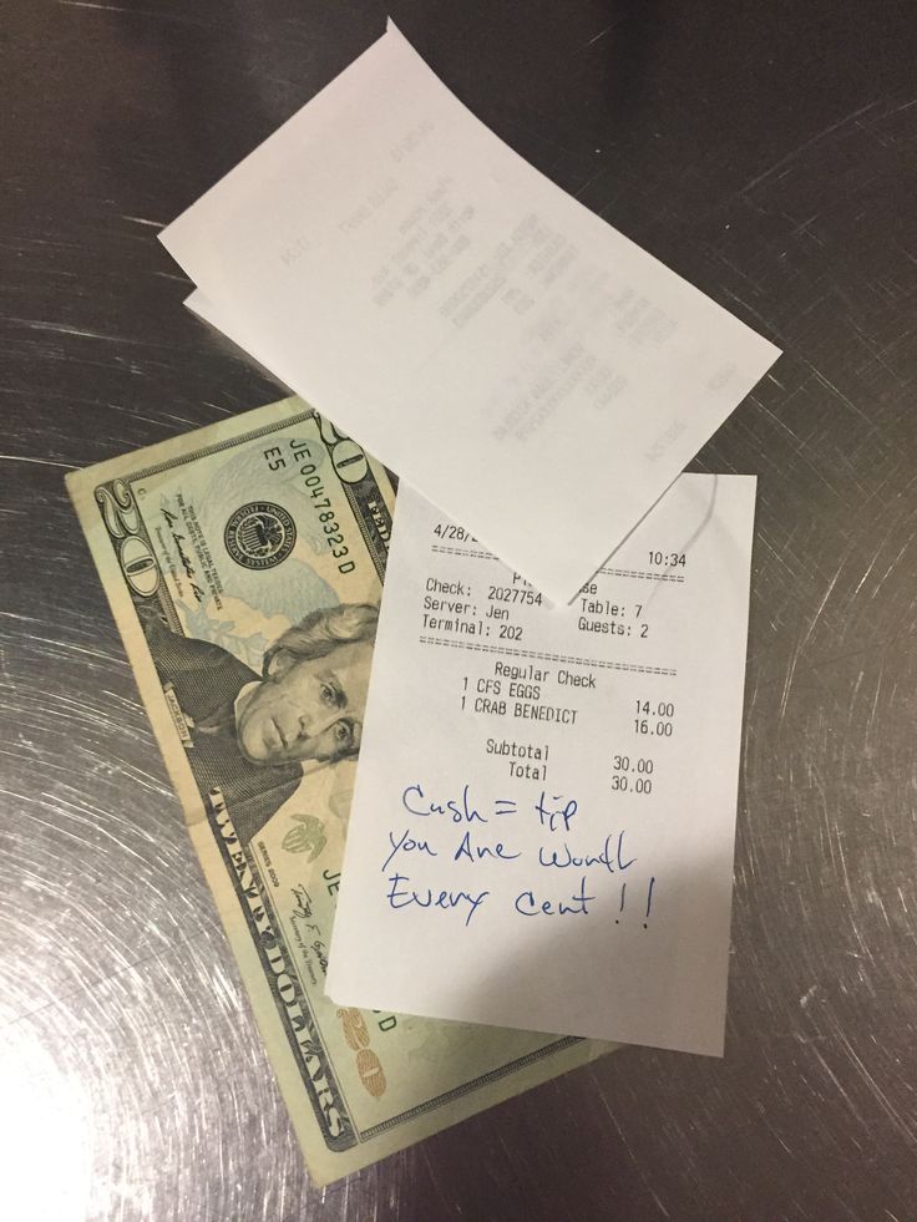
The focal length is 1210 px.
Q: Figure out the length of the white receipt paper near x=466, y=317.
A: 113 mm
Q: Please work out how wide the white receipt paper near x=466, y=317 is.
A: 68 mm
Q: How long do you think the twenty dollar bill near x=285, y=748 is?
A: 148 mm
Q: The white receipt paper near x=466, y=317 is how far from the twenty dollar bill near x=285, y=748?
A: 98 mm
